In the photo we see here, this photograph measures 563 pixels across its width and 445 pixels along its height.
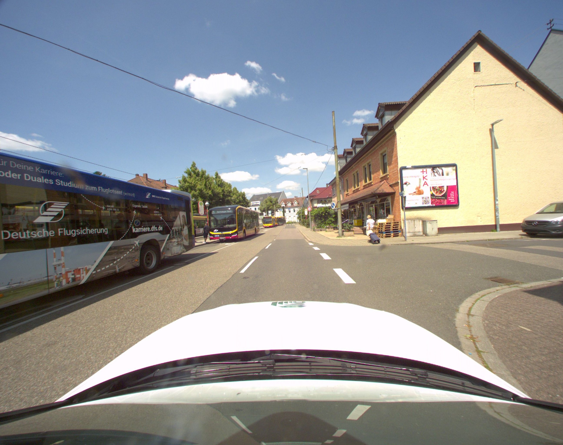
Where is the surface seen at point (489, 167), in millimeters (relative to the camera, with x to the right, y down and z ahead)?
(13673, -3558, 14125)

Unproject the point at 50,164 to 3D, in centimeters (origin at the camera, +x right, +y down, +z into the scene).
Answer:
(-481, -114, 431)

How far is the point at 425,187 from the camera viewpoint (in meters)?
14.0

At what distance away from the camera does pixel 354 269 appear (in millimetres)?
6265

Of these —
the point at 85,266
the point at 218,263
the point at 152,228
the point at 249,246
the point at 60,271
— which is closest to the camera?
the point at 60,271

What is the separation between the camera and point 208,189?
43.0m

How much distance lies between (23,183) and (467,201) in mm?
19783

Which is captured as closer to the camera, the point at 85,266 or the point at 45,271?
the point at 45,271

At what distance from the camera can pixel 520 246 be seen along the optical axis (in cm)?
887

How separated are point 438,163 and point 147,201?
54.9 ft

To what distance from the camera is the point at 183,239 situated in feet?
30.0

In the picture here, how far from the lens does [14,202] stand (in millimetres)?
5486

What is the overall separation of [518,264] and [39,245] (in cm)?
1155

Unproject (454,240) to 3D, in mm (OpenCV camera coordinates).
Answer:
(9425, 1066, 11753)

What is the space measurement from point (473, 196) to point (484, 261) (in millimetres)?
10269

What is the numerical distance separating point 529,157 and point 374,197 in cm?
1025

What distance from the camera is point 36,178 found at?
398cm

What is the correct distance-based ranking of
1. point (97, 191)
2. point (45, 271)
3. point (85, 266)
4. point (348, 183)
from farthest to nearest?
point (348, 183) → point (97, 191) → point (85, 266) → point (45, 271)

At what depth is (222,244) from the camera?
16.4 metres

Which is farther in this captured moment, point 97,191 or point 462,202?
point 462,202

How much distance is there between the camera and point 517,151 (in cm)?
1411

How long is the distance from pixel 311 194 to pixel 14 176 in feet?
206

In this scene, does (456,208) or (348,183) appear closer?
(456,208)
